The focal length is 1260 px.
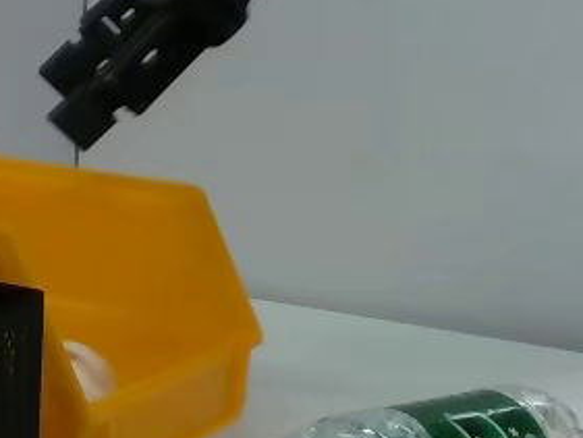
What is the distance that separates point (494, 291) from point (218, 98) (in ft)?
0.750

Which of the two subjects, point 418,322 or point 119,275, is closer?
point 119,275

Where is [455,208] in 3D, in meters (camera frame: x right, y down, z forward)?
(0.107, -0.007, 0.840)

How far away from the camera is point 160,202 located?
543 millimetres

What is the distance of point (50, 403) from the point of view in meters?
0.423

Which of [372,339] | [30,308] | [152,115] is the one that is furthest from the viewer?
[152,115]

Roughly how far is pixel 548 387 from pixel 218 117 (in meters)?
0.299

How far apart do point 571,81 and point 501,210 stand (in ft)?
0.303

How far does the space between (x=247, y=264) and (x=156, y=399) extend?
0.423 metres

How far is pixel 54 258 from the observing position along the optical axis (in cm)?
56.8

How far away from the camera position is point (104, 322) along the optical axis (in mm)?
558

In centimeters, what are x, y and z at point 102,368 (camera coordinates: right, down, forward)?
(-8.1, 6.4, 53.9)

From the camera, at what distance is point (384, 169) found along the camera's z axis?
850mm

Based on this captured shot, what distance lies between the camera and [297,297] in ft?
2.876

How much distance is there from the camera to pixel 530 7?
81.2 centimetres

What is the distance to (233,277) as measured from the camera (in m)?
0.537

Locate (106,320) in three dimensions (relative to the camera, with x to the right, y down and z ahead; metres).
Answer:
(-0.082, 0.045, 0.558)

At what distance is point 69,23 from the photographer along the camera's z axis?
885mm

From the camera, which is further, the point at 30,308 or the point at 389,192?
the point at 389,192

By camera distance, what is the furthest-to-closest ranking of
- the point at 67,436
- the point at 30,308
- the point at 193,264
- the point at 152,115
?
1. the point at 152,115
2. the point at 193,264
3. the point at 67,436
4. the point at 30,308

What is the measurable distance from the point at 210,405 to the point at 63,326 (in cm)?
9.3

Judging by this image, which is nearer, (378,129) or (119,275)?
(119,275)

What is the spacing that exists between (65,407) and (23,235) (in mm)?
167
